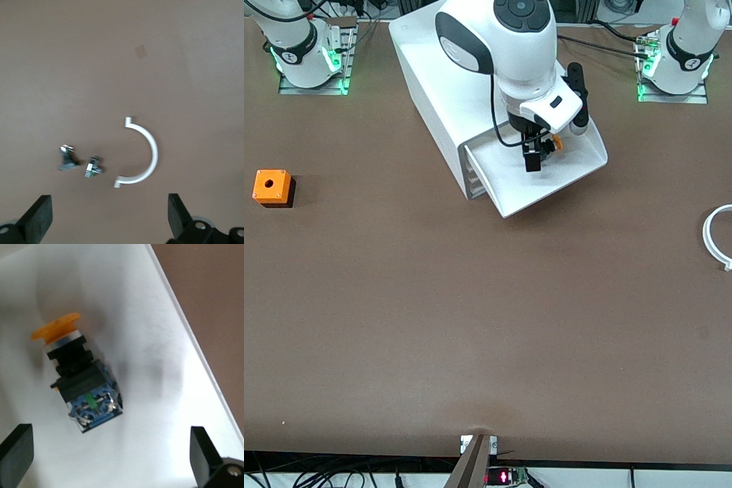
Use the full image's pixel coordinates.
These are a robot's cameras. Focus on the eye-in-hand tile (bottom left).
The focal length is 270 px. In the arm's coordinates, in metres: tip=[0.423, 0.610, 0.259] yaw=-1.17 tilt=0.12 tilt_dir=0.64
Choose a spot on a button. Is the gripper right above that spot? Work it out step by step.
Button: pixel (75, 372)
Going straight down, the gripper lands at: (116, 420)
Offset right in the picture ~ -0.028 m
Offset up in the picture ~ 0.033 m
Picture right, in the arm's axes = (cos(yaw), sin(yaw)) = (cos(-1.17), sin(-1.17)) = (0.390, -0.921)
Picture up, in the arm's axes = (-sin(yaw), cos(yaw)) = (0.921, 0.390)
Move = offset right * picture right + offset up * picture up = -0.028 * (0.390, -0.921) + 0.033 * (0.921, 0.390) = (0.019, 0.039) m
Target = tip + move = (0.423, 0.610) + (0.019, 0.039) = (0.442, 0.649) m
Distance to move = sqrt(0.019**2 + 0.039**2) = 0.043 m
Lined up (within 0.02 m)? 0.043 >= 0.02, so no
